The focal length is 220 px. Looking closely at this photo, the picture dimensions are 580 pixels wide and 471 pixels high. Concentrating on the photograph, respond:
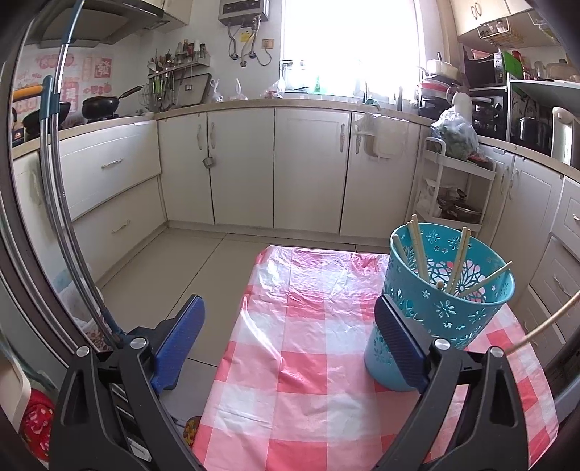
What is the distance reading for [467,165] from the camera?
0.69 m

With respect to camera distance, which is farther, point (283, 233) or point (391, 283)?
point (283, 233)

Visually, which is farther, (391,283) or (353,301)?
(353,301)

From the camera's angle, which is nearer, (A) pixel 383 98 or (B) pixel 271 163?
(B) pixel 271 163

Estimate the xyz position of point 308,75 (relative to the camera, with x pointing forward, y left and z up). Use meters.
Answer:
(1.321, -0.145, 1.167)

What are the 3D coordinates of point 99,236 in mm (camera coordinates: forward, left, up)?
(770, 888, -4)

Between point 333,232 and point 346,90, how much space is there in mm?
1054

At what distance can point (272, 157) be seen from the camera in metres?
1.08

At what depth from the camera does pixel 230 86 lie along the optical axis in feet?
3.94

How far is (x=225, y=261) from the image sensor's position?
3.650ft

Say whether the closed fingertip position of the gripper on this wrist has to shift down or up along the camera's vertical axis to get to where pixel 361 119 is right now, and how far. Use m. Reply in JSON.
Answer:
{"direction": "up", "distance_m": 0.577}

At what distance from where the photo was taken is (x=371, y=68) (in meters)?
1.22

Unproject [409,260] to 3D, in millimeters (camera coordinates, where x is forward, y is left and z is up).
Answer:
(211, -129, -26)

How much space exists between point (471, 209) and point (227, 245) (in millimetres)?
1315

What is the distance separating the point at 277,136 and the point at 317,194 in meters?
0.36

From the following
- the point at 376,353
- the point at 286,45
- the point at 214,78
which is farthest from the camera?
the point at 214,78

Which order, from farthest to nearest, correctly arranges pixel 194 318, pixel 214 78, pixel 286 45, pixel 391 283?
pixel 214 78
pixel 286 45
pixel 391 283
pixel 194 318

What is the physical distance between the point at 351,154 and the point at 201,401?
117.5 centimetres

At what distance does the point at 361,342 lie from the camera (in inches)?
10.01

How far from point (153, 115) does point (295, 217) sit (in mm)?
1051

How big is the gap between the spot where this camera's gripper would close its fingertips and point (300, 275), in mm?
243

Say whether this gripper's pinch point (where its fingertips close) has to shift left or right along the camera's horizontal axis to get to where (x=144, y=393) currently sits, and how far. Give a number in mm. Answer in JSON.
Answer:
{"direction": "left", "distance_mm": 42}

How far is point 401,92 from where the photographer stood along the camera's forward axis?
112.2cm

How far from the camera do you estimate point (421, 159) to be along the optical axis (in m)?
0.94

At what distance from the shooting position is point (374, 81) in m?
1.27

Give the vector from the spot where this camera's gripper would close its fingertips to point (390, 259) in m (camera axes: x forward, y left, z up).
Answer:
(0.040, -0.085, 0.015)

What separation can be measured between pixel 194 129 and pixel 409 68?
1.58 metres
